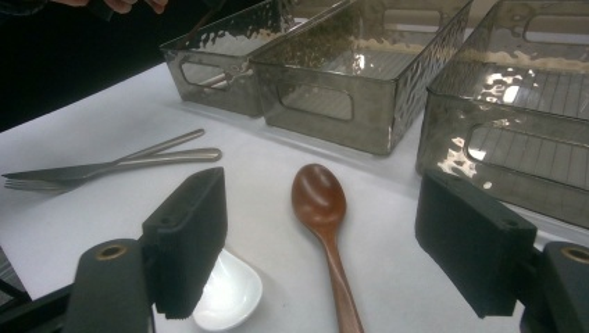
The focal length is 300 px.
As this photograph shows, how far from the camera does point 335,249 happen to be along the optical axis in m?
0.20

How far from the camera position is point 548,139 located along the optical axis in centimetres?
17.6

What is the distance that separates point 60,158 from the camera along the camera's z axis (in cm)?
35.5

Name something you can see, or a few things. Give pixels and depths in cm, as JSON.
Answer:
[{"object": "wooden spoon", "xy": [320, 201], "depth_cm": 22.4}]

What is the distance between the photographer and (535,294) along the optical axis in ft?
0.20

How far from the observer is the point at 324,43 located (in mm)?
428

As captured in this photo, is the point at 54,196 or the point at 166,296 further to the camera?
the point at 54,196

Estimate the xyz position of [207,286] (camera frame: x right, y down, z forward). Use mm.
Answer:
(-55, 77, 193)

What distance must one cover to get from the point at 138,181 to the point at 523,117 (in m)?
0.32

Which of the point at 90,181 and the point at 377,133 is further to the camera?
the point at 90,181

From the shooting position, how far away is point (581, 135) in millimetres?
162

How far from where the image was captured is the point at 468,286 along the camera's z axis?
0.252ft

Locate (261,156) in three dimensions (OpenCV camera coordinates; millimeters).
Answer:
(-33, -11, 309)

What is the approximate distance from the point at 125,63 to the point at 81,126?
259 millimetres

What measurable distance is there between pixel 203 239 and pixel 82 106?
0.51 m

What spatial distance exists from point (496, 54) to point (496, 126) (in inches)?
10.07

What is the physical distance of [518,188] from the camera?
0.20 m

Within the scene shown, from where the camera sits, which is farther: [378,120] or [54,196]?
[54,196]
